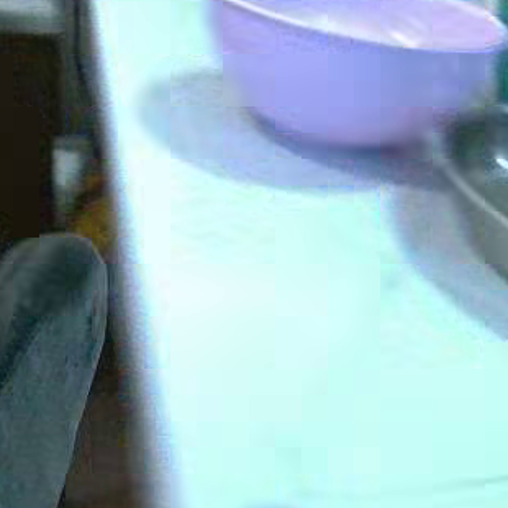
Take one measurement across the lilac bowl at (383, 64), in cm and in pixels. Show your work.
Physical size: about 12.3 cm
Edges: (217, 34), (492, 85)
Size in pixels = sqrt((492 - 217)^2 + (85 - 34)^2) = 280 px
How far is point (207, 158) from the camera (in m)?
0.296
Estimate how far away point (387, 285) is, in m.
0.235
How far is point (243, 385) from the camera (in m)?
0.183
